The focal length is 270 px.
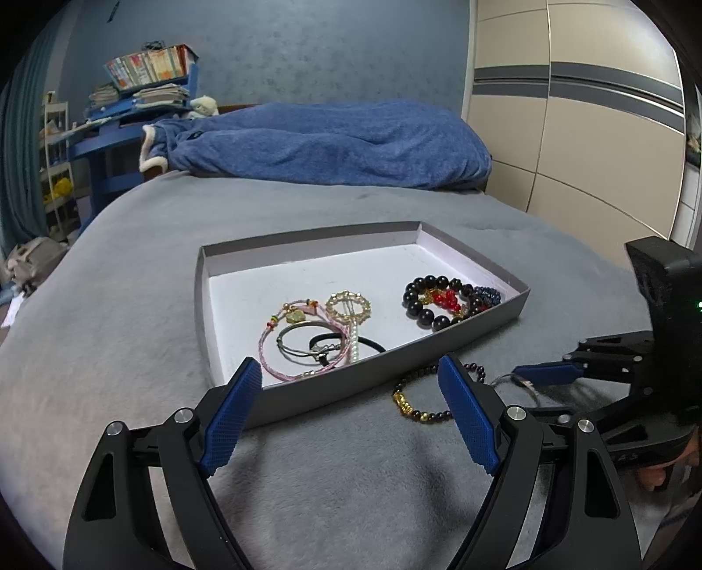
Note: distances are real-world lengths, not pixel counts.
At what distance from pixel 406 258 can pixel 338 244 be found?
0.294 ft

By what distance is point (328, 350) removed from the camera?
0.628ft

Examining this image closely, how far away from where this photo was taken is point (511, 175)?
1.401 m

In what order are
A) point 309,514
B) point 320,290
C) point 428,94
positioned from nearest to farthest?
point 309,514 → point 320,290 → point 428,94

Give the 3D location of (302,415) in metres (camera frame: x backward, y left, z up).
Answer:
(-0.145, 0.029, -0.074)

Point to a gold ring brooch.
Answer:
[349,306]

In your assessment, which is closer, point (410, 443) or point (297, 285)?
point (410, 443)

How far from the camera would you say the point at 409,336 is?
215mm

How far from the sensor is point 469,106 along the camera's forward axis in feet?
5.318

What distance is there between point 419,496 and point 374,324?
0.470 ft

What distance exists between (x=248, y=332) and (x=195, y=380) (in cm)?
6.0

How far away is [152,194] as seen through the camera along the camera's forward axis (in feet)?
1.653

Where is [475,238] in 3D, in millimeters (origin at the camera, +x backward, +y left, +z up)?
(-482, -244, 100)

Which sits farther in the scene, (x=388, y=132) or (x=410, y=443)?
(x=388, y=132)

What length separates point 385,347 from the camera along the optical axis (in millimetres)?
201

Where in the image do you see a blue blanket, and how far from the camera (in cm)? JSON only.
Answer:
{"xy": [334, 145], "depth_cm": 88.1}

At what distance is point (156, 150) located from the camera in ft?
2.157

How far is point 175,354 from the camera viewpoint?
0.552 ft

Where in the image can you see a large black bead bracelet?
(432, 301)

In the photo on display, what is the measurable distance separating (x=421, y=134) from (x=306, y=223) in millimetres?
808
